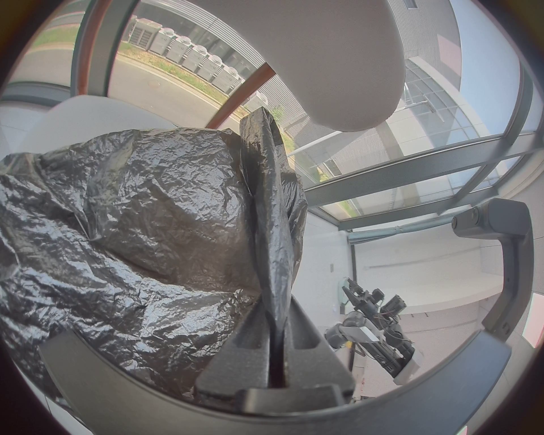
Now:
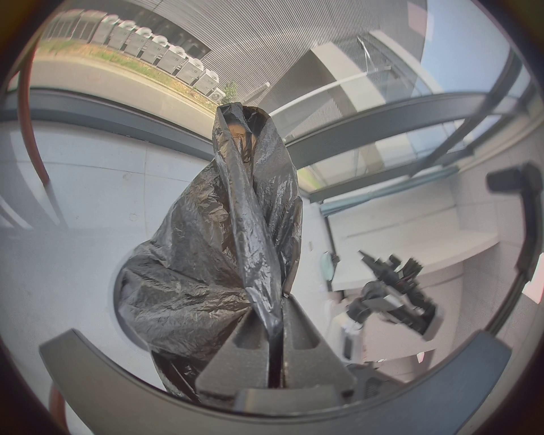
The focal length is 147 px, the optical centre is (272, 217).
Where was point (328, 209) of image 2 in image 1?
[355, 238]
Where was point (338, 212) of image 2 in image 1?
[365, 242]
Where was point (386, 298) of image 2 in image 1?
[362, 329]
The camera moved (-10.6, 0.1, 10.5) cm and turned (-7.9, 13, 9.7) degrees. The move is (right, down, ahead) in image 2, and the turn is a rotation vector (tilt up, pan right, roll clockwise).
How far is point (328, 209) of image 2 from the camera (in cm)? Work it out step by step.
Match in image 1: (355, 238)
Lens distortion: too large to triangulate
Depth by eye ≈ 268.8 cm
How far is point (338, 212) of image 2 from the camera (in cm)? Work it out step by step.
Match in image 1: (365, 242)
Lens distortion: too large to triangulate
Depth by eye ≈ 273.8 cm
